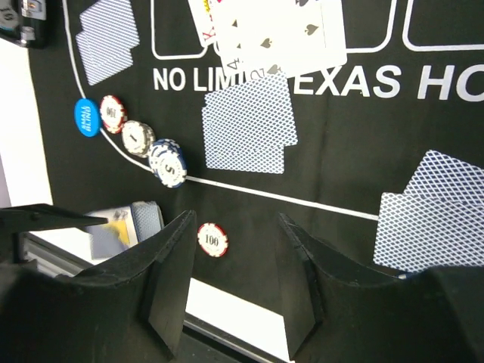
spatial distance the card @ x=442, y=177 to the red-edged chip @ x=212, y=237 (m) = 0.223
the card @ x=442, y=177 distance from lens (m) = 0.208
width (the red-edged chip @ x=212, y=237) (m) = 0.041
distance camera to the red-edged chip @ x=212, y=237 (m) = 0.331
